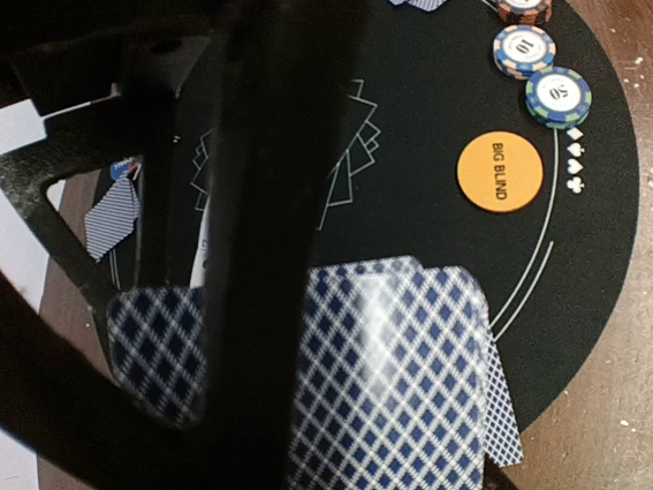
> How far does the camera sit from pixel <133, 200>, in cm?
33.8 cm.
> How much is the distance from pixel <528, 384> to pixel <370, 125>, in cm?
18.2 cm.
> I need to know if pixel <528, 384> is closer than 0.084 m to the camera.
No.
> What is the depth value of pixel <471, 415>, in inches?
2.4 in.
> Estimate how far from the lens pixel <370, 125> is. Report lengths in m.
0.244 m.
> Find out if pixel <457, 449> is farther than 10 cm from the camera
No.
